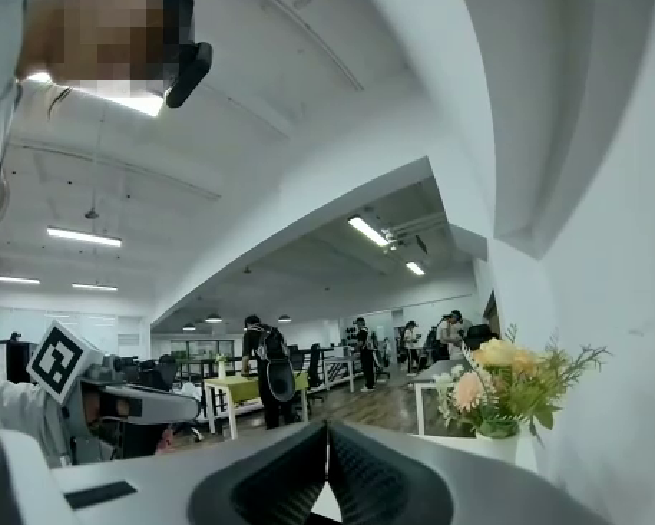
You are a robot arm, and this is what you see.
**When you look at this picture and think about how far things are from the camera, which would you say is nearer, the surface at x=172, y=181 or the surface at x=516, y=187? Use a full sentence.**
When the surface at x=172, y=181 and the surface at x=516, y=187 are compared by distance to the camera, the closer is the surface at x=516, y=187.

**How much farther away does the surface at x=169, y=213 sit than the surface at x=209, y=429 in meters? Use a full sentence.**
Along the optical axis, the surface at x=169, y=213 is offset behind the surface at x=209, y=429 by 1.18 m.

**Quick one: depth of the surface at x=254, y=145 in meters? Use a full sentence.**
Seen from the camera, the surface at x=254, y=145 lies at a depth of 2.44 m.

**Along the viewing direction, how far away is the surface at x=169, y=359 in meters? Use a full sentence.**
The camera sees the surface at x=169, y=359 at a depth of 2.90 m.

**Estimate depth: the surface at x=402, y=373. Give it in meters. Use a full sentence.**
The distance between the lens and the surface at x=402, y=373 is 4.34 m.

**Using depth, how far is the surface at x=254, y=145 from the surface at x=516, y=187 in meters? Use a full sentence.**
The straight-line distance between the surface at x=254, y=145 and the surface at x=516, y=187 is 2.63 m.

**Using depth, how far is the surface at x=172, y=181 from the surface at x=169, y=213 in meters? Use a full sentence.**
The surface at x=169, y=213 lies at a distance from the surface at x=172, y=181 of about 0.88 m.

